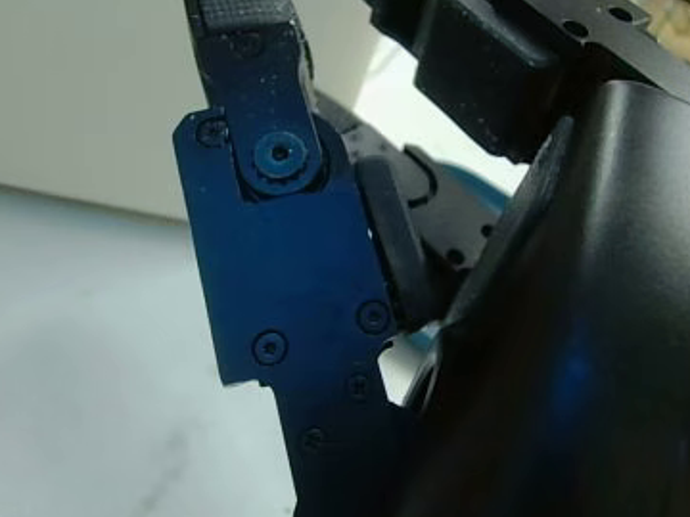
Check whether the distance from the camera to the surface at <117, 301> is below 40 cm.
Answer:
Yes
Is the surface at <384, 449> less than 17 cm out from the lens?
Answer:
Yes
At what distance from the camera does the surface at <242, 87> appear in centimetres? Leave out the unit.
Answer:
7.4
